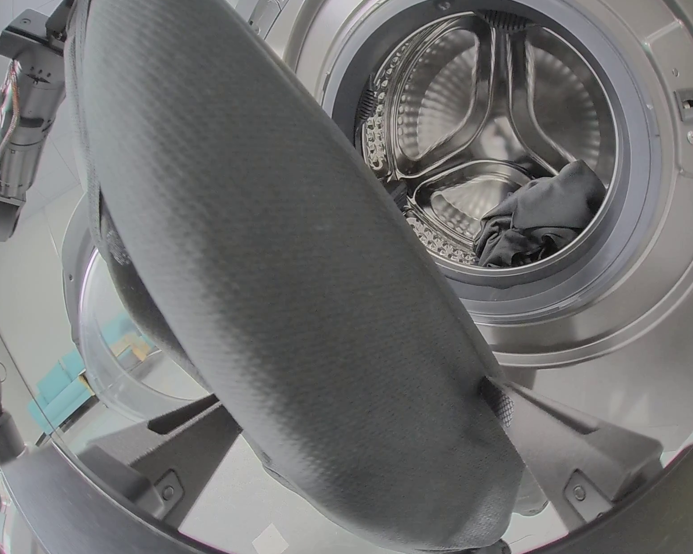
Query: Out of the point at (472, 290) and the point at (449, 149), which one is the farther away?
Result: point at (449, 149)
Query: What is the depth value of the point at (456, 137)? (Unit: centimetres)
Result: 38.2
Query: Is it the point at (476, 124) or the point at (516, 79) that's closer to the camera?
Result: point at (516, 79)
